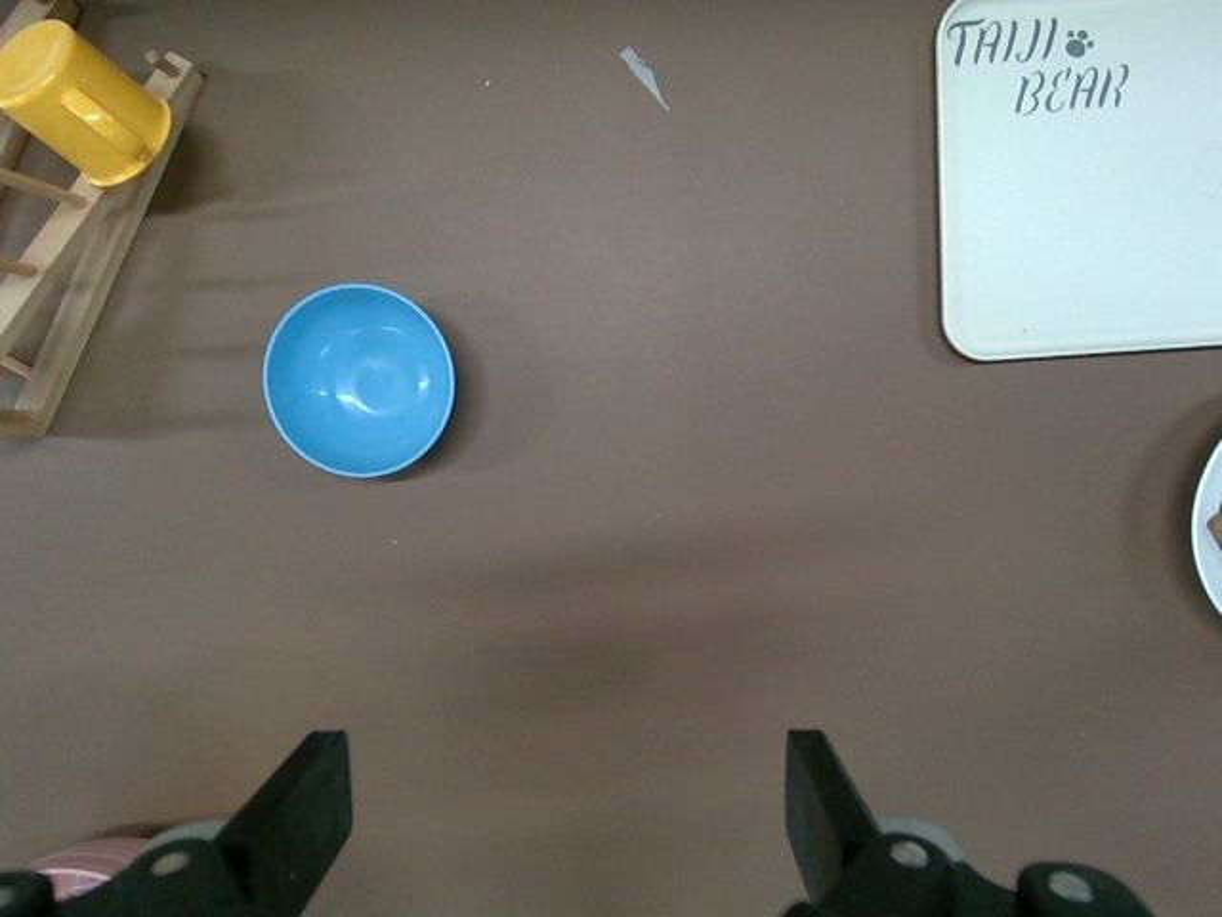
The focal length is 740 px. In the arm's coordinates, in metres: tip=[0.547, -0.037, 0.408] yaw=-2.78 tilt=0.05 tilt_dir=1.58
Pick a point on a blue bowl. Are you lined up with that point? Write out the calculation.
Blue bowl: at (358, 367)
Spot straight below the gripper: (613, 475)
Error right in the image ~ -0.187 m
Error up in the image ~ 0.087 m
Image right, in the arm's axes = (cos(yaw), sin(yaw)) = (cos(-2.78), sin(-2.78)) = (-0.935, -0.354)
Image up, in the arm's axes = (-sin(yaw), cos(yaw)) = (0.354, -0.935)
Move = error right * image right + error up * image up = -0.187 * (-0.935, -0.354) + 0.087 * (0.354, -0.935) = (0.206, -0.015) m
Target = tip + move = (0.547, -0.037) + (0.206, -0.015) = (0.753, -0.052) m
Length of the move = sqrt(0.206**2 + (-0.015)**2) = 0.207 m
Lined up (within 0.02 m)? 0.207 >= 0.02, so no
